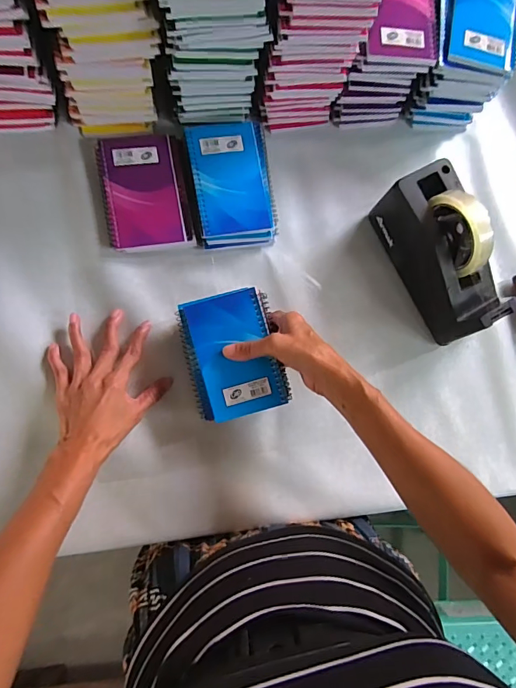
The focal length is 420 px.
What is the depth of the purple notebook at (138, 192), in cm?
49.8
